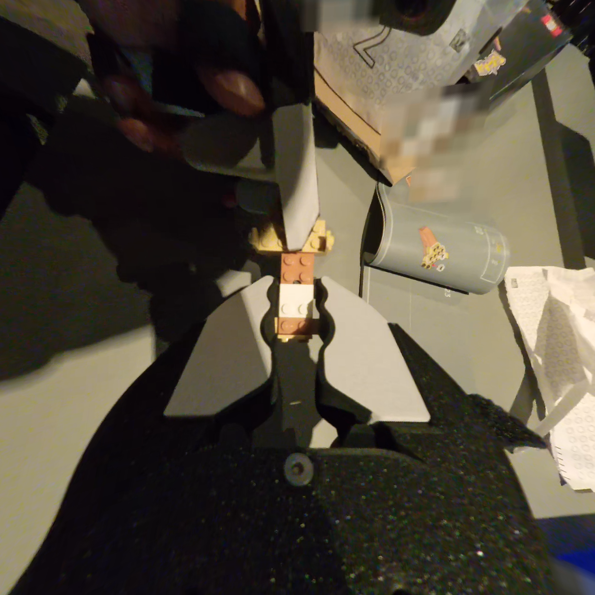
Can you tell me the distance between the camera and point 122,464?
0.054 meters

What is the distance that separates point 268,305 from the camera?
0.103 metres

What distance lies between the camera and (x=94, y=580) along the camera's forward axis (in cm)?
3.7

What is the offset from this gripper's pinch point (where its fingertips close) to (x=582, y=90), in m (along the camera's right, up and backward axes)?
(0.562, 0.398, -0.348)

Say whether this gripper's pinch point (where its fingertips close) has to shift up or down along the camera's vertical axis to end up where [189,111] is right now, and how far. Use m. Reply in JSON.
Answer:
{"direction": "up", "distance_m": 0.076}

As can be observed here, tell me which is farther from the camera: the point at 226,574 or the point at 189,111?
the point at 189,111

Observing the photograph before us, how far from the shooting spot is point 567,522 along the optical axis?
237 millimetres

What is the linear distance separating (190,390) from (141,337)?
128mm

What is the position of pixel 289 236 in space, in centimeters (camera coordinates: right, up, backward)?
(-0.3, 2.7, -11.2)

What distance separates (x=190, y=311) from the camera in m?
0.185

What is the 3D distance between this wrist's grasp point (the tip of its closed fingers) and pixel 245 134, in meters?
0.074

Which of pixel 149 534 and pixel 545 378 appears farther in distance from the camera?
pixel 545 378

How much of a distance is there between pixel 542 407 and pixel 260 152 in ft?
1.190

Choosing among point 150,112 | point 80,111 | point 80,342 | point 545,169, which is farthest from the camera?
point 545,169

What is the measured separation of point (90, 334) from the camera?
0.535 feet

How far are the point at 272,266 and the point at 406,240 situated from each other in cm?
11.8

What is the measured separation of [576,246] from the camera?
35.4 centimetres

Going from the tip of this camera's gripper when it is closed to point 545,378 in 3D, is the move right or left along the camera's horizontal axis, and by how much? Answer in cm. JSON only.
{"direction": "right", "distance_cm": 25.4}

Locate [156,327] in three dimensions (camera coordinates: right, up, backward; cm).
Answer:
(-9.9, -2.1, -17.5)

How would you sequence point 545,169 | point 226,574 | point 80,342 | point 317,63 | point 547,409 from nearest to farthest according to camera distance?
point 226,574, point 80,342, point 547,409, point 317,63, point 545,169

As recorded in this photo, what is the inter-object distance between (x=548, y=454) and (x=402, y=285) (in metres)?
0.225

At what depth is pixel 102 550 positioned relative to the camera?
0.040 meters

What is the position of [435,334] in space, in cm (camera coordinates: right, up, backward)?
(13.3, -3.5, -24.1)

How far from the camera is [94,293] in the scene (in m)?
0.169

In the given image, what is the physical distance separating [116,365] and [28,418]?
0.049 meters

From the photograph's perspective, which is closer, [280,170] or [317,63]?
[280,170]

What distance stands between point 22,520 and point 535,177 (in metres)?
0.623
